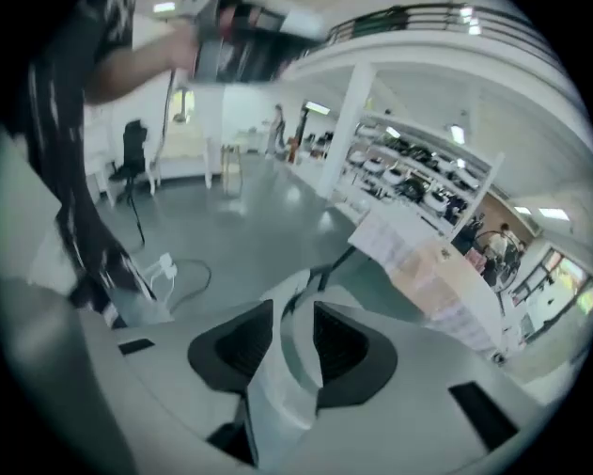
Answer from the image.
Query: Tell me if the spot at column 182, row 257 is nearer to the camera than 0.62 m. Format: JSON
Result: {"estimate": false}
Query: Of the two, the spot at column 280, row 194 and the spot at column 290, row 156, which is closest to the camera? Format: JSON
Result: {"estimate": "spot at column 280, row 194"}
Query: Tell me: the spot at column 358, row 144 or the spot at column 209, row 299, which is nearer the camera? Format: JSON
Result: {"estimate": "spot at column 209, row 299"}
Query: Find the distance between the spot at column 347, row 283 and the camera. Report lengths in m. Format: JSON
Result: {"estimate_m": 1.35}
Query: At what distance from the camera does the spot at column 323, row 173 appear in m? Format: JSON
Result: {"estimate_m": 2.57}
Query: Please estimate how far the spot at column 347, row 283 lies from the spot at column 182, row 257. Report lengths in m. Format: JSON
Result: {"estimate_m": 1.58}
